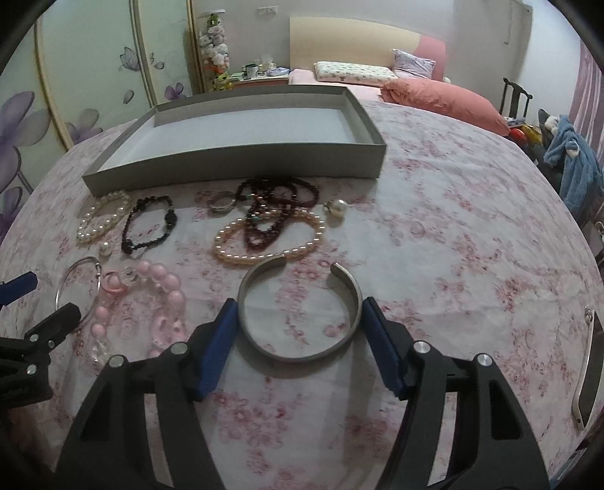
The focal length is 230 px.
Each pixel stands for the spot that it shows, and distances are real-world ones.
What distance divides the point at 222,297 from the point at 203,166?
0.117 m

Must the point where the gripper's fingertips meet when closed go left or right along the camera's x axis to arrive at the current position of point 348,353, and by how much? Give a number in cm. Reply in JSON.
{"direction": "right", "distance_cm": 2.4}

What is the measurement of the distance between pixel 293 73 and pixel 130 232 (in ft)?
6.610

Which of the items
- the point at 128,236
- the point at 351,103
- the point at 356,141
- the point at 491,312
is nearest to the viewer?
the point at 491,312

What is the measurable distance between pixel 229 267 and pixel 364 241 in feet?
0.297

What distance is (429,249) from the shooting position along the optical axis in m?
0.149

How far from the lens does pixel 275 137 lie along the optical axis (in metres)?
0.243

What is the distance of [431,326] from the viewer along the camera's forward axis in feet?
0.378

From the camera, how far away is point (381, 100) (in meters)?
1.198

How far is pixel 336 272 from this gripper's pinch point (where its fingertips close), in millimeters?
30

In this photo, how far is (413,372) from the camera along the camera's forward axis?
0.064 metres

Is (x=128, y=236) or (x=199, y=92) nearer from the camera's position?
(x=128, y=236)

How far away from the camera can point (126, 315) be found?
4.61 inches

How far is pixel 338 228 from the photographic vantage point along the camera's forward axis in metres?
0.160

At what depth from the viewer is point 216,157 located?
0.172 metres

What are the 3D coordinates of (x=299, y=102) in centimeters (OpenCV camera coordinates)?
(-0.3, -21.7, 30.4)

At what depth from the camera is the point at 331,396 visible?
0.315ft

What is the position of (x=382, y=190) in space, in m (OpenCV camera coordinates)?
(0.070, -0.048, 0.187)

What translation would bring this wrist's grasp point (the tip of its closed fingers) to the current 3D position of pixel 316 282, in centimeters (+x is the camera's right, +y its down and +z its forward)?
(0.8, -1.5, 0.6)

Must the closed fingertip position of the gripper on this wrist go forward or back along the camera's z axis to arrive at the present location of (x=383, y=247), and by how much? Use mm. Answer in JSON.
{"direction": "forward", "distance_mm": 21}

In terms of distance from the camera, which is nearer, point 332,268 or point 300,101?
point 332,268

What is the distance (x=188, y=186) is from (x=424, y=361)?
217 mm

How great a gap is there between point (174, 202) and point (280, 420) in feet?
0.600

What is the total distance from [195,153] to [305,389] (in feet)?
0.606

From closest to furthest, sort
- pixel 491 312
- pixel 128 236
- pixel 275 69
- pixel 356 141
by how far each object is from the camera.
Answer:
pixel 491 312, pixel 128 236, pixel 356 141, pixel 275 69

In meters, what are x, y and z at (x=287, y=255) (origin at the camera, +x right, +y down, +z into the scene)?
(-0.009, 0.006, 0.145)

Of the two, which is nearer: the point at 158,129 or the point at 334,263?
the point at 334,263
